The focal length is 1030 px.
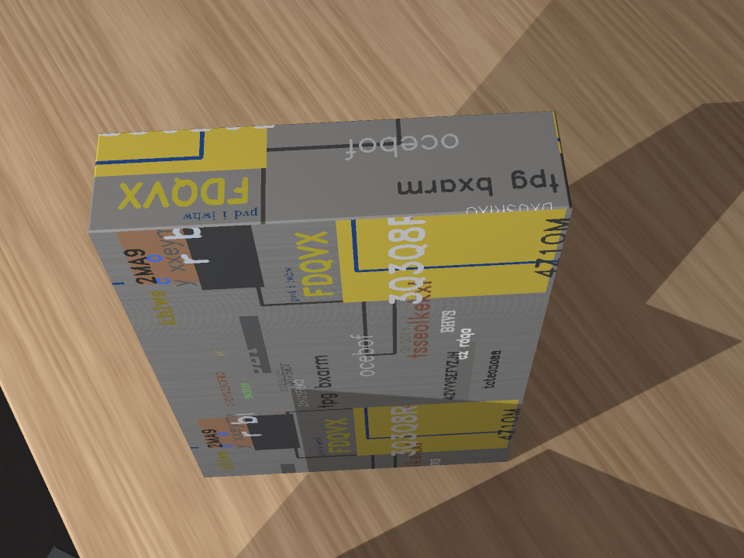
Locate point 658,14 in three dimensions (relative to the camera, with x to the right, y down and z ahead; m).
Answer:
(0.240, -0.222, 0.867)

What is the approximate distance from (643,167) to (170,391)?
41.9cm

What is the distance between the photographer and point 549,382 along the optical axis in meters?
0.699

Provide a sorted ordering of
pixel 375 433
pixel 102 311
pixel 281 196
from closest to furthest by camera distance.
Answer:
pixel 281 196 → pixel 375 433 → pixel 102 311

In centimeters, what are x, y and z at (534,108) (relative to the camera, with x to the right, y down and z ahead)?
(12.9, -13.5, 81.9)

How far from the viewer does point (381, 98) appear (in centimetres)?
82.8

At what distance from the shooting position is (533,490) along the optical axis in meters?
0.661

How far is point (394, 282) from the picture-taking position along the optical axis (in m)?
0.464

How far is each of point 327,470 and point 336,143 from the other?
29.5 cm

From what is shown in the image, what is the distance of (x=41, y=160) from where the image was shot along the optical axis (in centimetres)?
80.3

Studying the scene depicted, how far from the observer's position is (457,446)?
0.643m

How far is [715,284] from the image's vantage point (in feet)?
2.411

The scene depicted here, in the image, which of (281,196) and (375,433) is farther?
(375,433)

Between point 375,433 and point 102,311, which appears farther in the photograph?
point 102,311

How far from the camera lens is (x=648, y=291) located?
2.405 ft

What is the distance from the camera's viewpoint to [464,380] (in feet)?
1.830

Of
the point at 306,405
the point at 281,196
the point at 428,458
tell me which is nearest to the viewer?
the point at 281,196

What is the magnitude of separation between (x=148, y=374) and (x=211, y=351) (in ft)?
0.687

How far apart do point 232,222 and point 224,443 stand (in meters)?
0.238

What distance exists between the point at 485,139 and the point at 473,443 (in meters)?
0.260

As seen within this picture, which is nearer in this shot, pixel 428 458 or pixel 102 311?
pixel 428 458

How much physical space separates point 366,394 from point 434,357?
0.056 meters

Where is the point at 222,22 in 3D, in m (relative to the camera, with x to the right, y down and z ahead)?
(-0.127, -0.216, 0.873)
